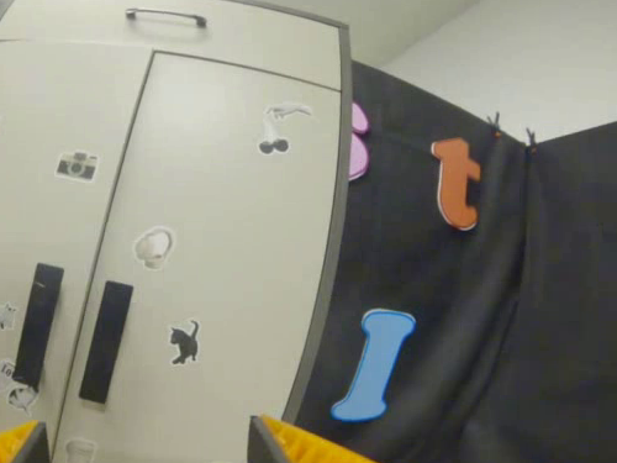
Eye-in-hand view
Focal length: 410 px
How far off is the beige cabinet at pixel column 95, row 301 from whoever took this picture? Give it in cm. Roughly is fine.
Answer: Estimated at 37 cm.
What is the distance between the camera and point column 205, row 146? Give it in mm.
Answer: Roughly 447 mm.
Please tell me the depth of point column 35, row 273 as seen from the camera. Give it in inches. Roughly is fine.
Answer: The camera is 14 in from point column 35, row 273.
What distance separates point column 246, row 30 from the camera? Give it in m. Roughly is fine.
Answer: Point column 246, row 30 sits about 0.51 m away.
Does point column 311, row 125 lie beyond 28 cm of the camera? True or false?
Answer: true
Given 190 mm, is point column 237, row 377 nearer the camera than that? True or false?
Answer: false
